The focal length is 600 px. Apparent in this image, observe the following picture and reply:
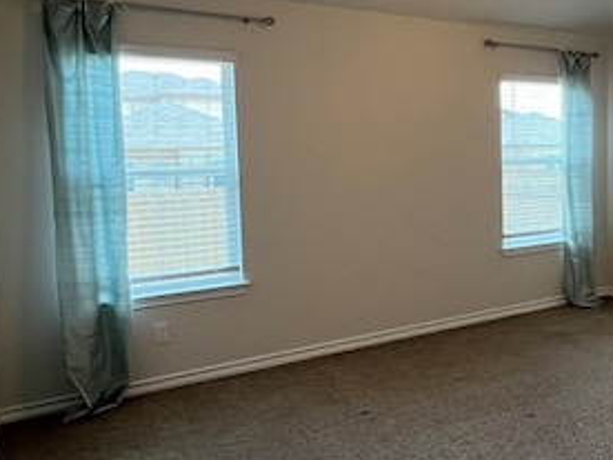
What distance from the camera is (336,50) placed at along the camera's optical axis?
4.09 m

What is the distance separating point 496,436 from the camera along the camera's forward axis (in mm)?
2867

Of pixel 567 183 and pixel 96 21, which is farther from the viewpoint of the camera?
pixel 567 183

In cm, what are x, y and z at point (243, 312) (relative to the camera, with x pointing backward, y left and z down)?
(-408, 35, 51)

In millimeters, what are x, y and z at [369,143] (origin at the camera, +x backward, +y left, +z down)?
(-4241, -477, -619)

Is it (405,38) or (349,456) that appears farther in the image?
(405,38)

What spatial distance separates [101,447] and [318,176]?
1949mm

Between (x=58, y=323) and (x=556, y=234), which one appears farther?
(x=556, y=234)

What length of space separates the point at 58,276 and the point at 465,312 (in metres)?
2.78

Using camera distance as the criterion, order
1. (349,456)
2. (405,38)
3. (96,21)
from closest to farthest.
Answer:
(349,456) < (96,21) < (405,38)

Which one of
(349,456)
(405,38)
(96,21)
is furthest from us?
(405,38)

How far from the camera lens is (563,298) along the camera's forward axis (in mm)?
5009

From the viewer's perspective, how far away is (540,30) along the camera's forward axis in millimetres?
4656

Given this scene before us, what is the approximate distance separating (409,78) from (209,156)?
1.51m

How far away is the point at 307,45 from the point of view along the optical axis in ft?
13.2

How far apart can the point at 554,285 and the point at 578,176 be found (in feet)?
3.22

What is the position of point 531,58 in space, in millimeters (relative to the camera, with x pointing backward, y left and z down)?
(-4649, -1880, -1429)

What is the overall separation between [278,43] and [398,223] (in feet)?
4.91

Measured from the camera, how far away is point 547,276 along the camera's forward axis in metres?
4.92

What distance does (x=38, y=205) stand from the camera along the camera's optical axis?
12.1 feet

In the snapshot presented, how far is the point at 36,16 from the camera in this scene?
3.58 meters

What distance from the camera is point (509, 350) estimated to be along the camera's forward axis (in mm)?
4033

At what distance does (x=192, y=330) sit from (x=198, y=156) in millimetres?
1062
